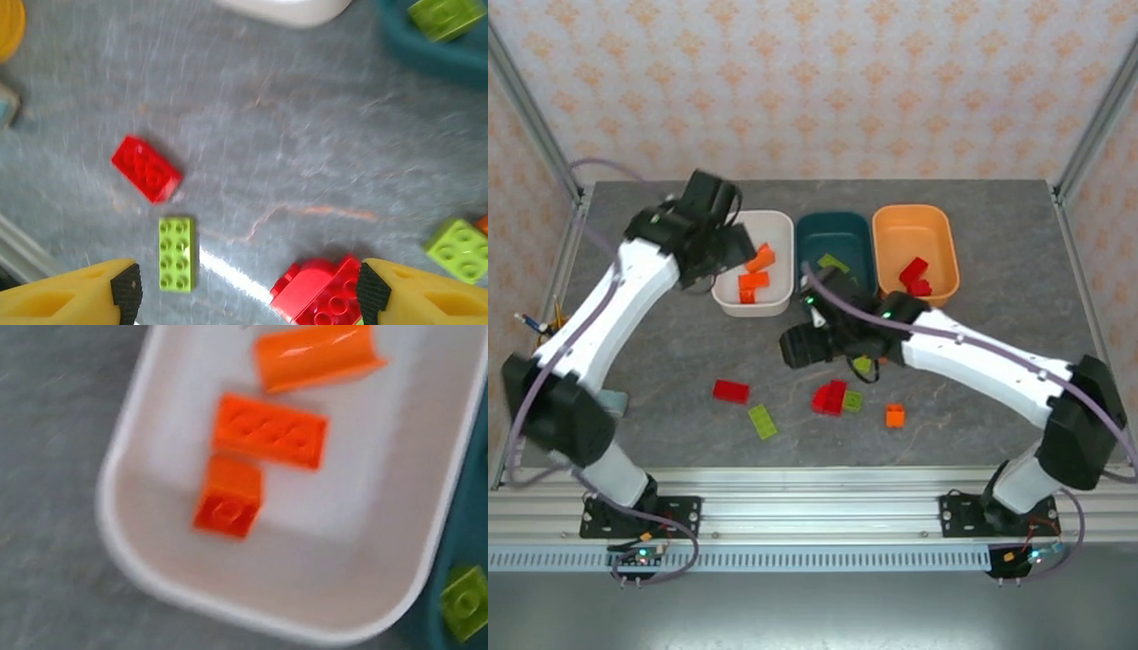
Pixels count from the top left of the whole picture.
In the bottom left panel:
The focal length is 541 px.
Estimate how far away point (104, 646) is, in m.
0.292
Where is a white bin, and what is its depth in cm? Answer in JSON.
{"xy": [412, 436], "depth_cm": 30.6}
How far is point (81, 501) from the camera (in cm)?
29.3
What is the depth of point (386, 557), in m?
0.284
